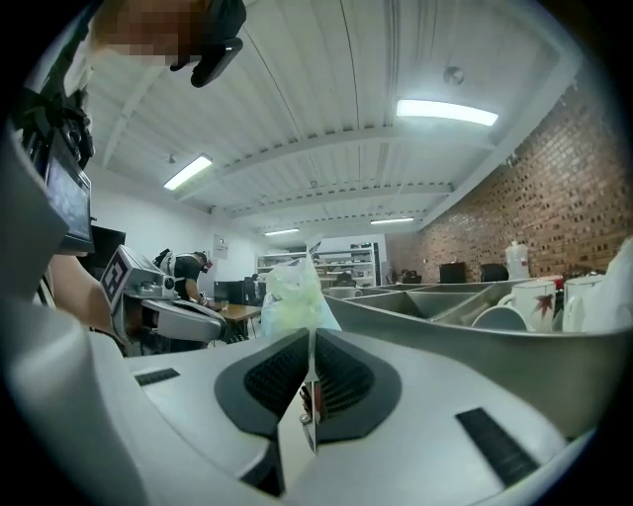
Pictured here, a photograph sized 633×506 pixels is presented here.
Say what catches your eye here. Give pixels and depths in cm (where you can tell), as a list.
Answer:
- desk (232,312): 147.1 cm
- brick wall (564,197)

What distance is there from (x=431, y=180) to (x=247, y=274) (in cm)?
481.5

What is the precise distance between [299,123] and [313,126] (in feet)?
0.542

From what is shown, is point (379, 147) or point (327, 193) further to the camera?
point (327, 193)

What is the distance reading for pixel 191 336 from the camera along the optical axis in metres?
0.121

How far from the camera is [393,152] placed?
1767 millimetres

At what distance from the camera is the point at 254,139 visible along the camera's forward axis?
1558 millimetres

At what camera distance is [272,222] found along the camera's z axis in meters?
4.076

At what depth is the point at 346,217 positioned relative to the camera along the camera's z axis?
12.915ft

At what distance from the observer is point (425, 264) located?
11.339 feet

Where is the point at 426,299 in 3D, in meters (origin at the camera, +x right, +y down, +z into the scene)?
(0.271, 0.117, 0.308)

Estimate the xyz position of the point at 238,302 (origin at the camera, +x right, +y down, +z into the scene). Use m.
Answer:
(-1.306, 0.856, 2.296)

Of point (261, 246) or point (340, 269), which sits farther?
point (261, 246)

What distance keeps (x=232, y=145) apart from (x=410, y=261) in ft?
15.813

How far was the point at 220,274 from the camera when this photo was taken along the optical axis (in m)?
3.139

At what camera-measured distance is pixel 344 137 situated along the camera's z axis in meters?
1.492

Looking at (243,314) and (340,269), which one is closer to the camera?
(243,314)

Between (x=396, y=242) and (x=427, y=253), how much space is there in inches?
37.55
